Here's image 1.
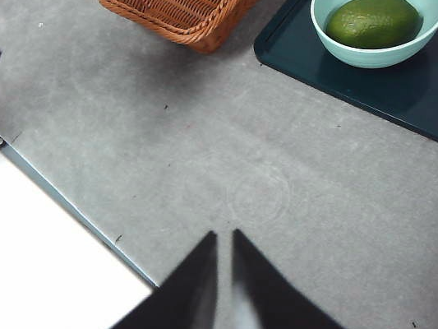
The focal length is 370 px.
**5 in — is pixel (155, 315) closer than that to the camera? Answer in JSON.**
{"result": true}

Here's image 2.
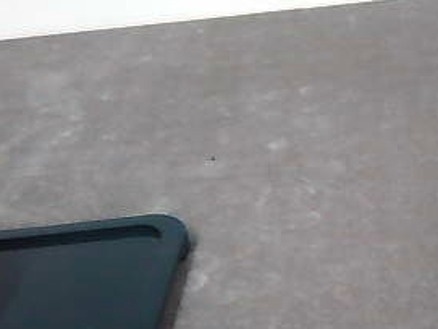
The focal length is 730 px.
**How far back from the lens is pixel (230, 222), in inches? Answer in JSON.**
{"result_in": 15}

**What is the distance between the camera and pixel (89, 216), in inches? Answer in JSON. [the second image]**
{"result_in": 17}

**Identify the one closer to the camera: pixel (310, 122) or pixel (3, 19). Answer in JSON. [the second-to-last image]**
{"result": "pixel (310, 122)"}

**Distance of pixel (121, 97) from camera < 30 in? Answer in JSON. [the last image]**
{"result": true}

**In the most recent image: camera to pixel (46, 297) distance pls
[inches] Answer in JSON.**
{"result_in": 14}

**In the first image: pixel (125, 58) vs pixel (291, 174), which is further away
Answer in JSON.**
{"result": "pixel (125, 58)"}

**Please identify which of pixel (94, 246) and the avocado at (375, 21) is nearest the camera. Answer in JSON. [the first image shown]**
{"result": "avocado at (375, 21)"}

